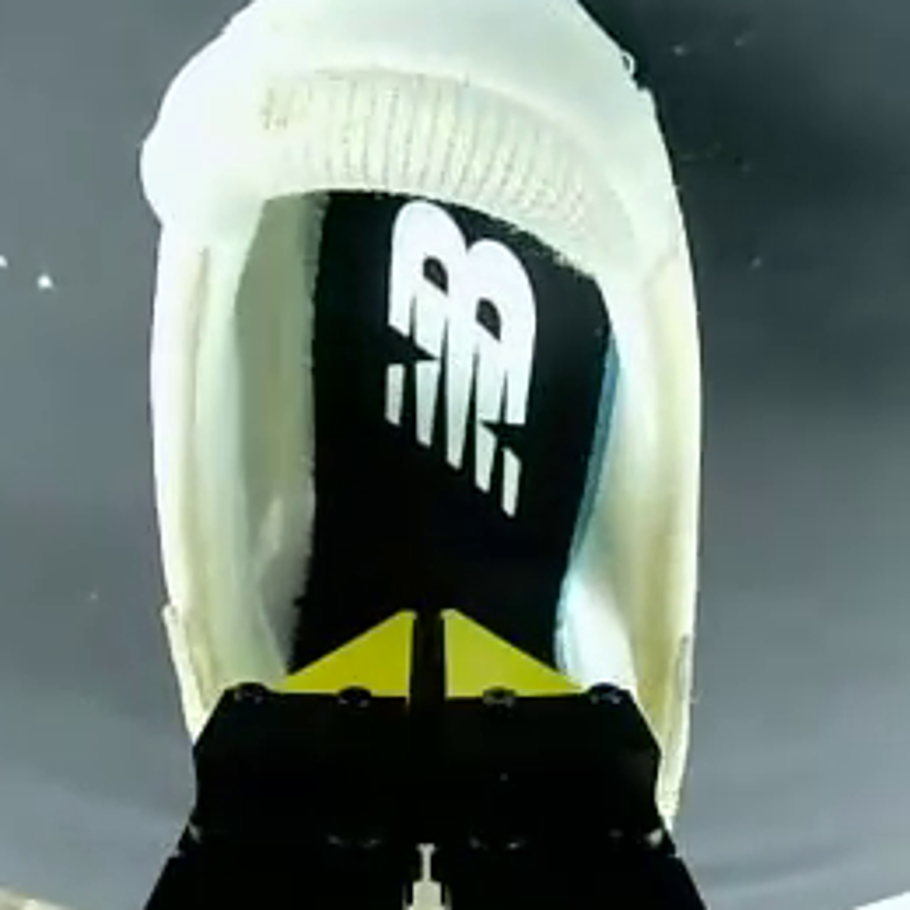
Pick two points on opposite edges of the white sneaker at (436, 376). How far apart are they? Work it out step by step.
Real size ≈ 7.3 cm
Edge pixels: (151, 389), (697, 365)
Apparent size = sqrt((697 - 151)^2 + (389 - 365)^2) = 547 px
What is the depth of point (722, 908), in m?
0.264
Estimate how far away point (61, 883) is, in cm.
27.3
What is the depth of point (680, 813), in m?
0.233
